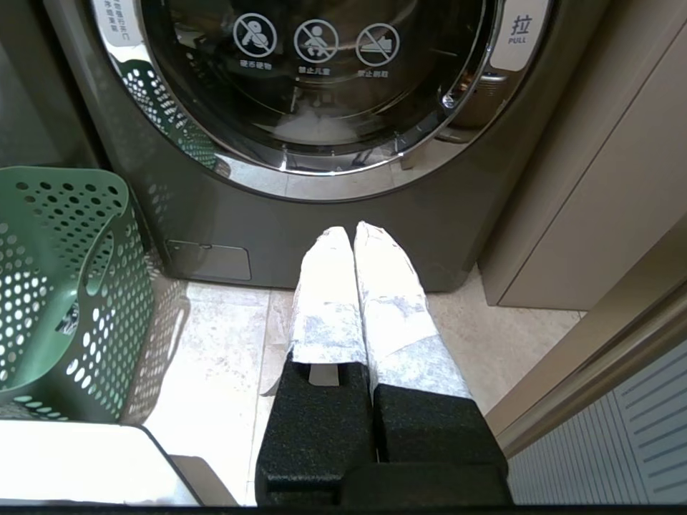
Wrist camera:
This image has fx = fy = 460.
- Which object lies further away from the lens, the spot at pixel (532, 486) or the spot at pixel (222, 172)?
- The spot at pixel (222, 172).
- From where this photo was taken, how far away is the spot at pixel (309, 125)? [cm] Round it.
- 66 centimetres.
- I'm trying to tell which is farther from the camera, the spot at pixel (189, 202) or the spot at pixel (571, 63).
- The spot at pixel (189, 202).
- Work out whether the spot at pixel (163, 286) or the spot at pixel (125, 177) is the more distant one.
- The spot at pixel (163, 286).
- How far is the spot at pixel (571, 63) located from the spot at pixel (163, 286)? [cm] Round it.
- 84 centimetres.
- Taking depth into account, what's the distance between the spot at pixel (125, 177) and the spot at pixel (222, 172)? [cm] Round it.
- 19 centimetres.
